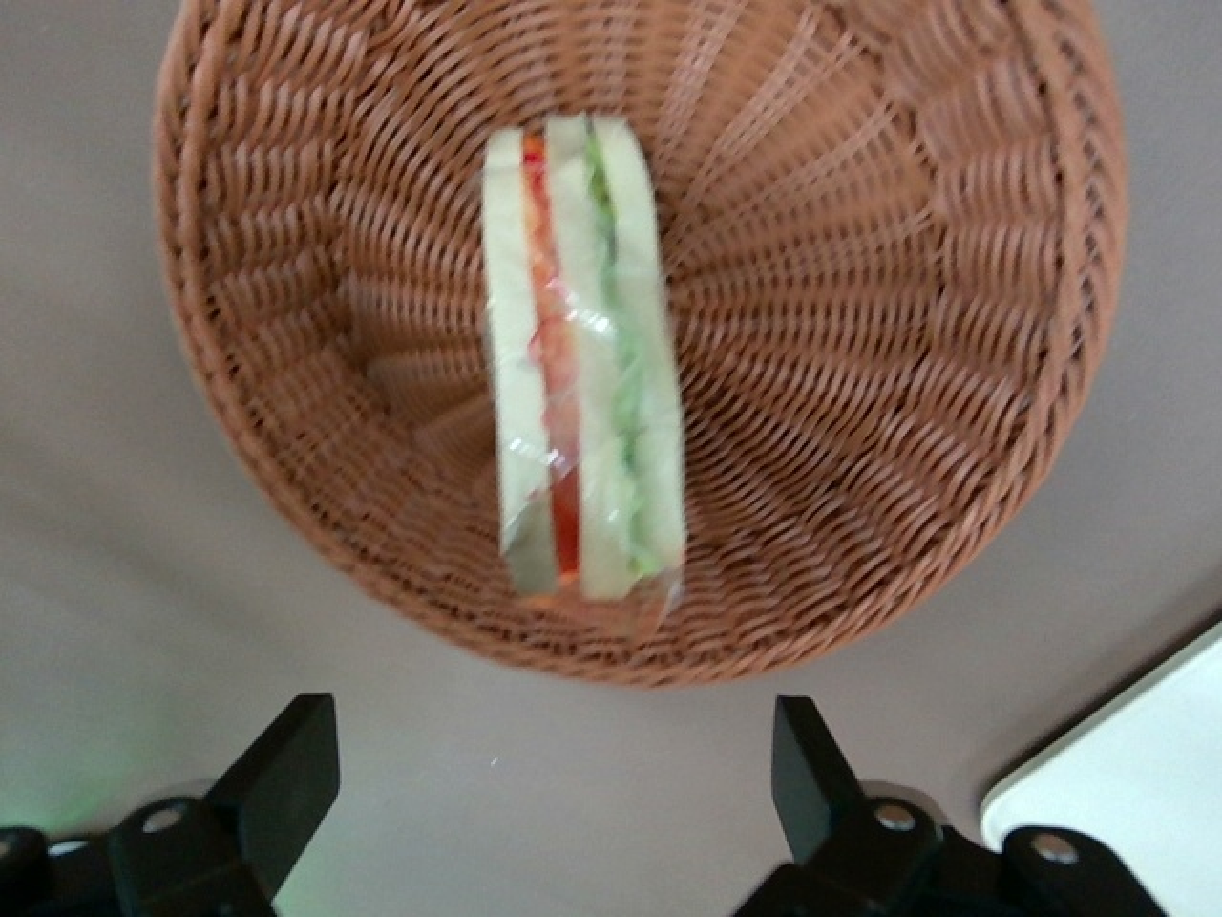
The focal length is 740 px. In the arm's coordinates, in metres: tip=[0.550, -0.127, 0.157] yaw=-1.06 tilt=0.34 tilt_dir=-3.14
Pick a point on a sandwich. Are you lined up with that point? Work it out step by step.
Sandwich: pixel (579, 383)
Going straight down, the gripper lands at: (586, 626)
Gap right in the image ≈ -0.007 m
Gap up in the image ≈ 0.053 m
Image right, in the arm's axes = (cos(yaw), sin(yaw)) = (cos(-1.06), sin(-1.06)) = (0.489, -0.872)
Image up, in the arm's axes = (-sin(yaw), cos(yaw)) = (0.872, 0.489)
Move = gap right × image right + gap up × image up = -0.007 × (0.489, -0.872) + 0.053 × (0.872, 0.489) = (0.043, 0.032) m
Target = tip + move = (0.550, -0.127) + (0.043, 0.032) = (0.593, -0.095) m
Distance to move = √(0.043² + 0.032²) = 0.054 m
Lined up (within 0.02 m)? 0.054 ≥ 0.02, so no
